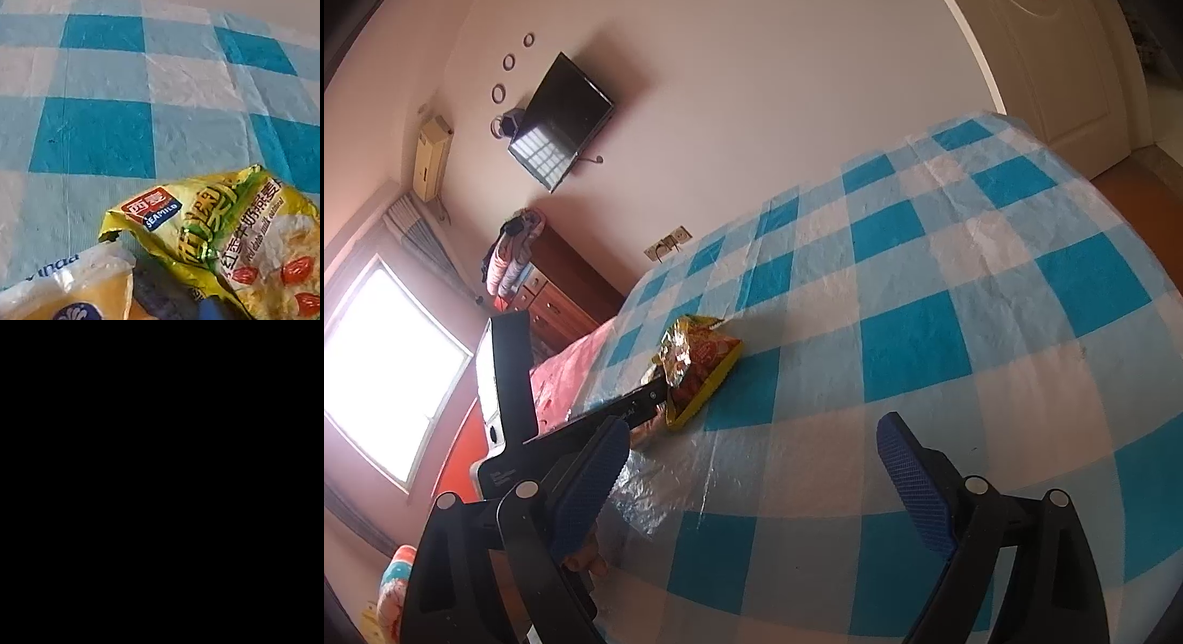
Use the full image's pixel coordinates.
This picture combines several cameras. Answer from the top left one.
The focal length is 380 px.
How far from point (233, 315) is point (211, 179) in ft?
0.154

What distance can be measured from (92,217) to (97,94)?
0.082m

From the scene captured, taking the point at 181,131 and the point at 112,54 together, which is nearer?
the point at 181,131

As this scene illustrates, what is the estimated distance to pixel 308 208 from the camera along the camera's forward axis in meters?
0.122

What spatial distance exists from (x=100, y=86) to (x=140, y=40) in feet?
0.213

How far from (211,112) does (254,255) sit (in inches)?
4.23

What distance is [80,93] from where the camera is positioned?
20.1cm

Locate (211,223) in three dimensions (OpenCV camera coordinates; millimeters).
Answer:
(17, 20, 119)

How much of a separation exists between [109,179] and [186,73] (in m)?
0.102

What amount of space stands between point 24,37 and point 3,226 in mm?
154

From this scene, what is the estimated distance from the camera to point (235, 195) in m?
0.124

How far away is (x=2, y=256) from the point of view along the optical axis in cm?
12.7

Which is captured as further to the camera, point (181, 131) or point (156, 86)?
point (156, 86)

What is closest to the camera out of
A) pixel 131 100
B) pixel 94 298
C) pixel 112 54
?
pixel 94 298

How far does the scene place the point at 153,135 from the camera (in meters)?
0.186

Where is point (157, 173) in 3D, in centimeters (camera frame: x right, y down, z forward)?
(-0.1, 0.6, 16.9)

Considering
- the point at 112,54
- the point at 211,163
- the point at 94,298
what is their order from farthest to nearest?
the point at 112,54 → the point at 211,163 → the point at 94,298

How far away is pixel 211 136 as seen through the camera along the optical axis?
19.3 cm

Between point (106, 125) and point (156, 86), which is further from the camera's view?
point (156, 86)

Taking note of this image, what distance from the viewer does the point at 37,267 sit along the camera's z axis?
0.126 m

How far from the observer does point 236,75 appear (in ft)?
0.789

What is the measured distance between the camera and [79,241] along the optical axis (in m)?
0.137

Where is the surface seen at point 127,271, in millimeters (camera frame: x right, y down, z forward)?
(-10, 35, 115)
